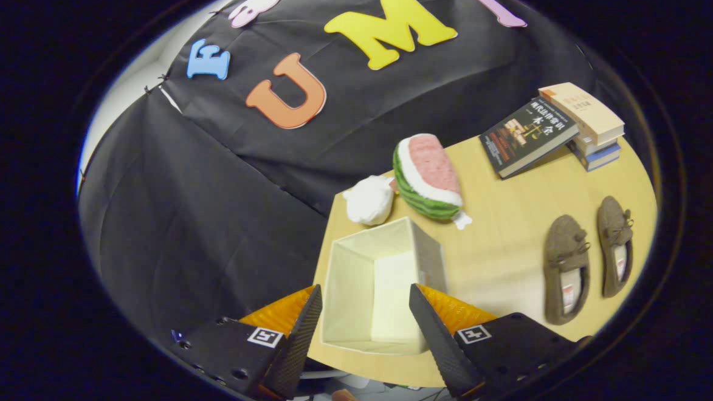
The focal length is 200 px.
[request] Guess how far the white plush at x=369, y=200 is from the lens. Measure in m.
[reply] 0.559 m
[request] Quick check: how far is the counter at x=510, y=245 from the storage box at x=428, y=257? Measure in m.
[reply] 0.188 m
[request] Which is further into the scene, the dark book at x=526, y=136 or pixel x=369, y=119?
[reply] pixel x=369, y=119
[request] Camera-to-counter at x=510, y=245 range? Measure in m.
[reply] 0.299 m
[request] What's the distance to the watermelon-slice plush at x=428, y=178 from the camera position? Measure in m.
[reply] 0.420 m
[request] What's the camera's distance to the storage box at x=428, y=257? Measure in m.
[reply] 0.323 m
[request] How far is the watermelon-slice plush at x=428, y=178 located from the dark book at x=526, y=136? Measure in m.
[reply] 0.298 m
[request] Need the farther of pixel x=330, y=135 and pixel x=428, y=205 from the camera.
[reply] pixel x=330, y=135
